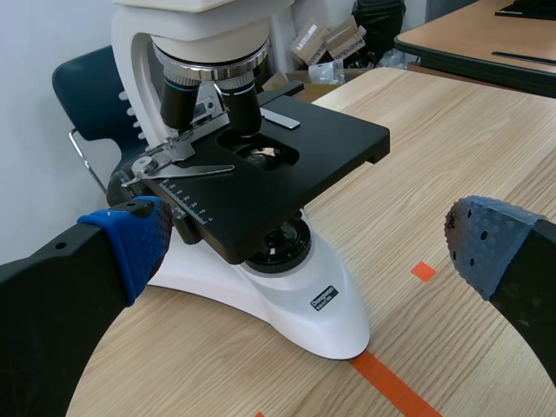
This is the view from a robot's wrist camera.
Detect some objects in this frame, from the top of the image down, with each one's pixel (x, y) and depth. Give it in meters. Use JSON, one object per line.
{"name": "black plastic bag", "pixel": [382, 20], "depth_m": 1.907}
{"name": "cardboard box", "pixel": [346, 39], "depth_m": 1.875}
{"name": "cardboard box", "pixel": [309, 47], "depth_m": 1.852}
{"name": "clear plastic bag", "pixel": [333, 72], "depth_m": 1.773}
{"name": "dark blue chair", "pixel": [89, 89], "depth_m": 1.000}
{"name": "white microscope", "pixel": [237, 168], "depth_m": 0.223}
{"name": "orange tape", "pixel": [422, 271], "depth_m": 0.348}
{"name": "orange tape", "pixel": [385, 380], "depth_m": 0.278}

